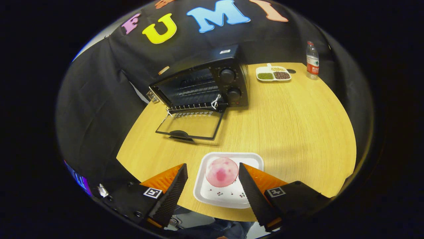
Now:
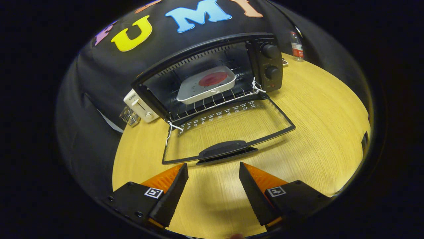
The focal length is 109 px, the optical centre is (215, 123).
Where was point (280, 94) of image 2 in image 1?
[246, 110]
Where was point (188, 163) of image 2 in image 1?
[168, 136]
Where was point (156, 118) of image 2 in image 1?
hidden
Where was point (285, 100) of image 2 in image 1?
[245, 117]
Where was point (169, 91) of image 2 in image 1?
[177, 87]
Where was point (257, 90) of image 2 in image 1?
[216, 105]
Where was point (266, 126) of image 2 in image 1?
[213, 131]
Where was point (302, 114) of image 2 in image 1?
[247, 133]
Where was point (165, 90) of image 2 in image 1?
[174, 87]
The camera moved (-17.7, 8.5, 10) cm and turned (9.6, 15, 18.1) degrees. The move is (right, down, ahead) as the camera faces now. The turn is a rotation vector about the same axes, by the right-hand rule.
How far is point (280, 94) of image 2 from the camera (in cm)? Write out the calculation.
Match in image 1: (246, 110)
Lens distortion: too large to triangulate
Depth by eye ≈ 25.1 cm
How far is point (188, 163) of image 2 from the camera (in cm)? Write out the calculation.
Match in image 1: (168, 136)
Lens distortion: too large to triangulate
Depth by eye ≈ 21.7 cm
